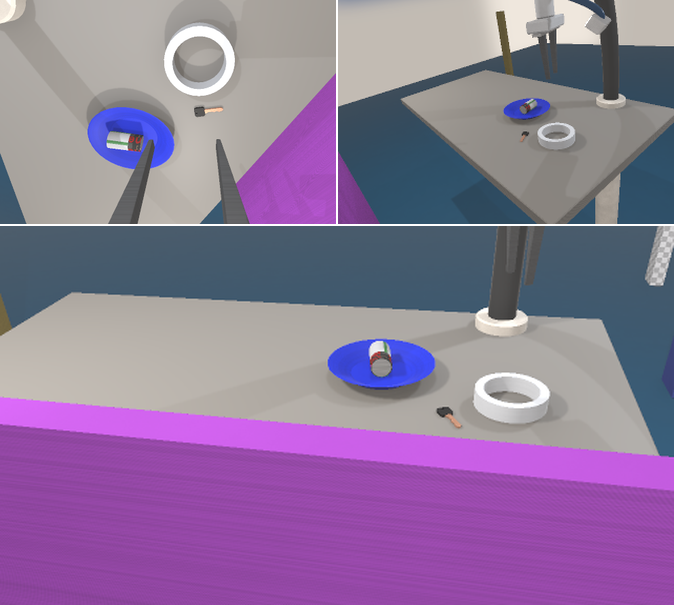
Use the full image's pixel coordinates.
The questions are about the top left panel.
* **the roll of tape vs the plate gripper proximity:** the roll of tape
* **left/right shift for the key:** right by 0.9 inches
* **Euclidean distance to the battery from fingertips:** 9.2 inches
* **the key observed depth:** 13.2 inches
